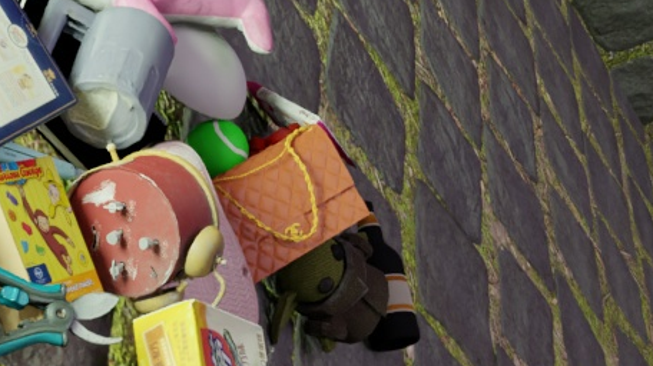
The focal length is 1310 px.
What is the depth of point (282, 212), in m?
1.26
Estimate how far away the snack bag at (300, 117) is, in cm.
143.9
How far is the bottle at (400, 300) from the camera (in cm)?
156.7
